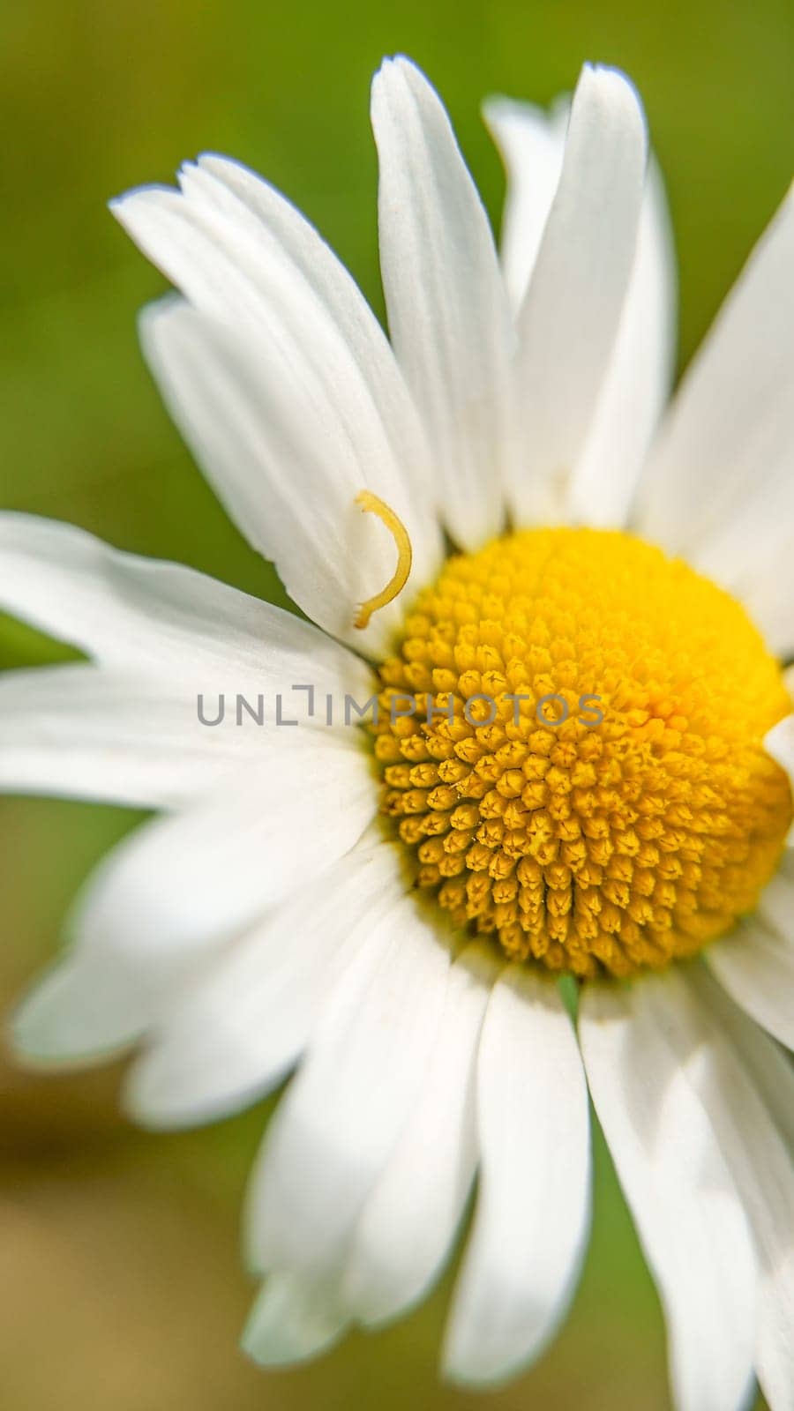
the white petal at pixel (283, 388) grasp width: 0.7 cm
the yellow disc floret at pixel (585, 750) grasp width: 1.4 cm
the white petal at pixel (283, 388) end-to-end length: 1.6 cm
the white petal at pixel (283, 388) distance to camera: 6.2 cm
